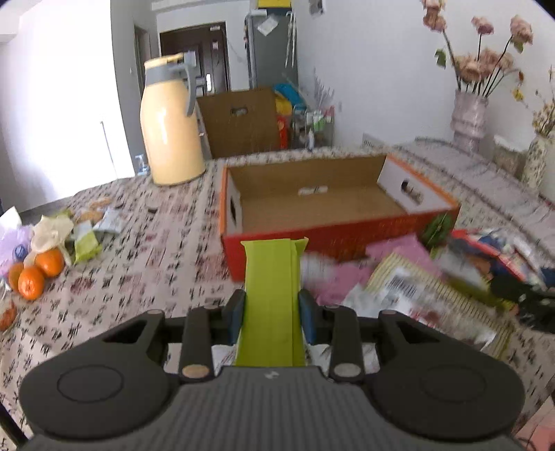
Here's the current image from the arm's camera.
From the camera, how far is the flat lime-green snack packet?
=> The flat lime-green snack packet is at a depth of 14.5 centimetres.
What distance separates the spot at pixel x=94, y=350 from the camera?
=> Measured from the camera, the spot at pixel x=94, y=350 is 5.8 centimetres away.
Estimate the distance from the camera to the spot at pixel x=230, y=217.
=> The spot at pixel x=230, y=217 has a depth from the camera of 34.7 centimetres.
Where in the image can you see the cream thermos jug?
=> x=170, y=121
